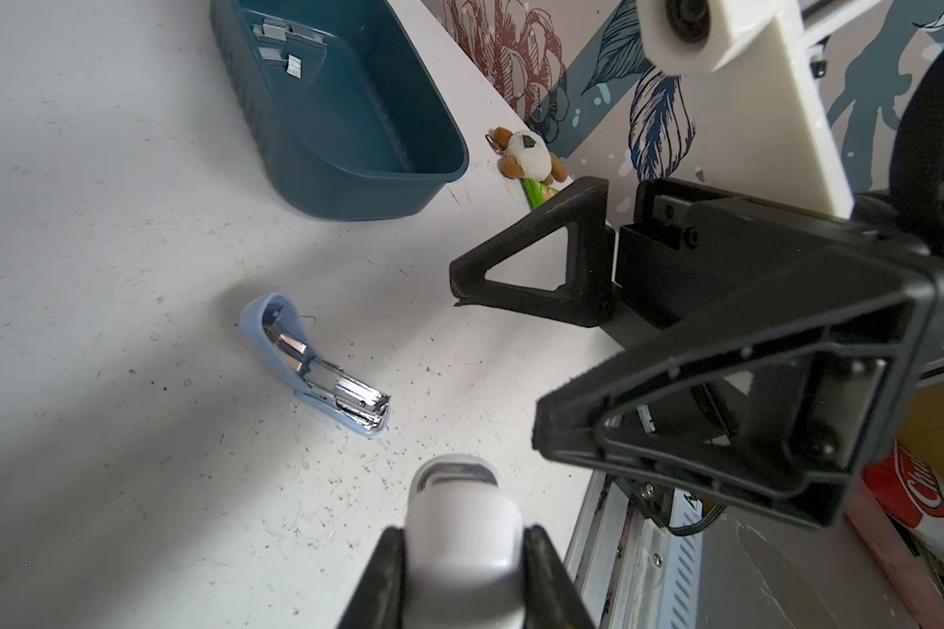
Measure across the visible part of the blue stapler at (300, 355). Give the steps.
Physical size ≈ 10.7 cm
Edge pixels: (247, 304), (380, 431)
Size in the image = √((380 - 247)² + (431 - 304)²) = 184 px
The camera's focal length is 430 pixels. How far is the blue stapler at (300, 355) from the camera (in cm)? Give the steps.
Distance = focal length × physical size / size in the image = 430 × 10.7 / 184 = 25.0 cm
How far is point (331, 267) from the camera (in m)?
0.32
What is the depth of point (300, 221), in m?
0.32
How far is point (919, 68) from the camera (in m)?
0.45
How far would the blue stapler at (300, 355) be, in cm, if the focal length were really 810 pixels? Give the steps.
Distance = focal length × physical size / size in the image = 810 × 10.7 / 184 = 47.1 cm
